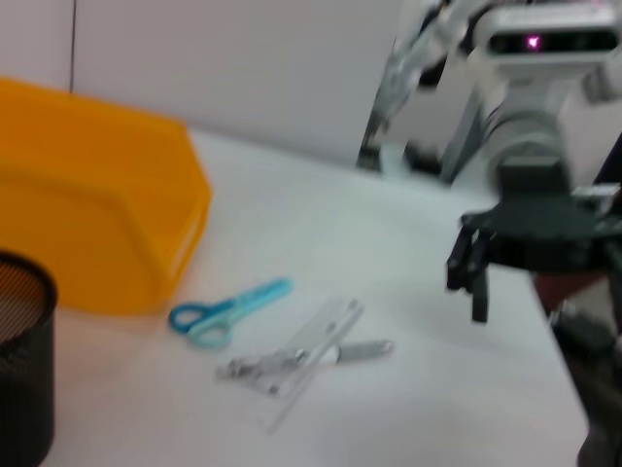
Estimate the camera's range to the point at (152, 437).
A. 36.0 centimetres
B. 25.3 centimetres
A
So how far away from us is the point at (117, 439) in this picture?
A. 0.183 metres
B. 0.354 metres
B
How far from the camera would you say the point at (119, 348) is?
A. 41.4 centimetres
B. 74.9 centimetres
A
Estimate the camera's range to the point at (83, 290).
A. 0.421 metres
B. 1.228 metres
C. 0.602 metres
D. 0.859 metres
A
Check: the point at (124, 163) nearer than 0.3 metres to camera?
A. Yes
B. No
B
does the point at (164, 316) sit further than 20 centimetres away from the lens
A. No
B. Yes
B
